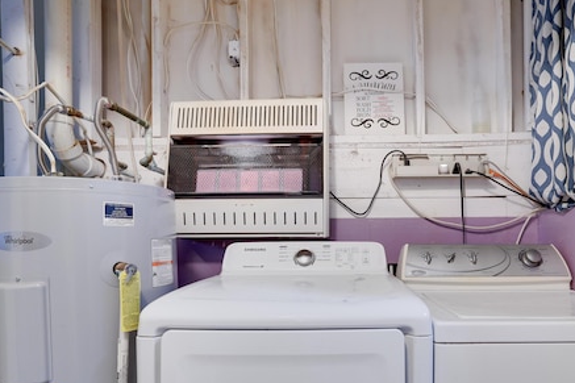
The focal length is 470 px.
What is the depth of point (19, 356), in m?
1.142
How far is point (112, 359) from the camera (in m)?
1.226
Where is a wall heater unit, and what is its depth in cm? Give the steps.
Location: (249, 167)
Endpoints: (169, 161), (326, 175)
Span in pixels = sqrt((326 - 169)^2 + (175 - 161)^2) = 158 px
True span ≈ 60.2 cm
Depth = focal length * true span / span in pixels = 470 * 60.2 / 158 = 179.1 cm
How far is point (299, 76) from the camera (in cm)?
198.9
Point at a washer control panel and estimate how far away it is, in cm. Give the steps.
Location: (483, 265)
Endpoints: (398, 262), (569, 269)
Span in pixels = sqrt((569 - 398)^2 + (269 - 262)^2) = 171 px
True span ≈ 59.9 cm
Depth = focal length * true span / span in pixels = 470 * 59.9 / 171 = 164.6 cm
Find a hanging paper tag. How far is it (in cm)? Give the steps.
Location: (129, 299)
Endpoints: (128, 332), (130, 267)
Span in pixels = sqrt((130 - 128)^2 + (332 - 267)^2) = 65 px
True span ≈ 17.0 cm
Depth = focal length * true span / span in pixels = 470 * 17.0 / 65 = 122.9 cm
